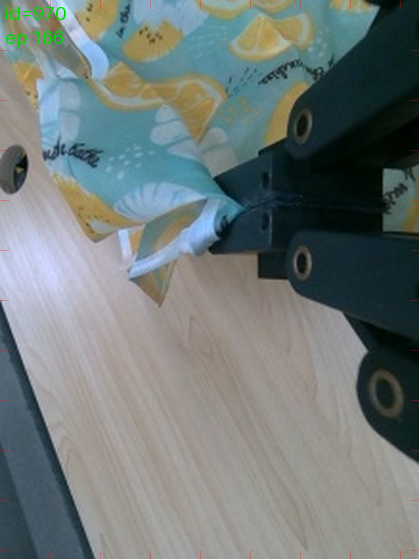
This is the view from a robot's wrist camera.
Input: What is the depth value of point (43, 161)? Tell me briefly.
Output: Looks like 38.5 centimeters.
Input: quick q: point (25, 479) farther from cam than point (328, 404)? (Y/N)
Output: Y
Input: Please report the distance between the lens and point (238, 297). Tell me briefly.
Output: 27.7 centimeters from the camera.
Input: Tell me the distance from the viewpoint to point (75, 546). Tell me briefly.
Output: About 119.2 centimeters from the camera.
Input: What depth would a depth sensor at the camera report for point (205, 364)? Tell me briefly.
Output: It's 29.0 centimeters away.
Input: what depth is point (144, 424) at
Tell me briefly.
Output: Somewhere near 31.9 centimeters.
